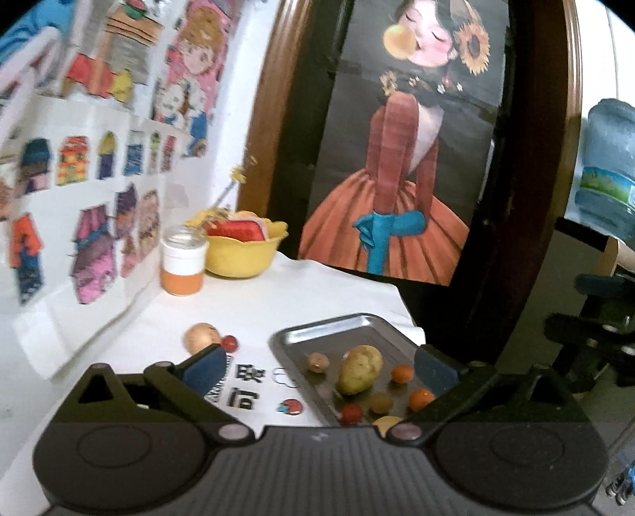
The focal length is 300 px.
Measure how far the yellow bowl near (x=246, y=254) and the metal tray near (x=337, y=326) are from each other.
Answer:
21.5 centimetres
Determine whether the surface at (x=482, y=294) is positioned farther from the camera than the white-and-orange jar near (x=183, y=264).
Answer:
yes
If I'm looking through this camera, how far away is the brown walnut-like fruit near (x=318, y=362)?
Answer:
37.1 centimetres
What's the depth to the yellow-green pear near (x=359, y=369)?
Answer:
34.1 centimetres
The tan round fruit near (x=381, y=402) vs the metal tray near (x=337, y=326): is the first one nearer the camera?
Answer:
yes
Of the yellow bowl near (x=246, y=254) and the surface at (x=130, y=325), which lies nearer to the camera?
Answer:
the surface at (x=130, y=325)
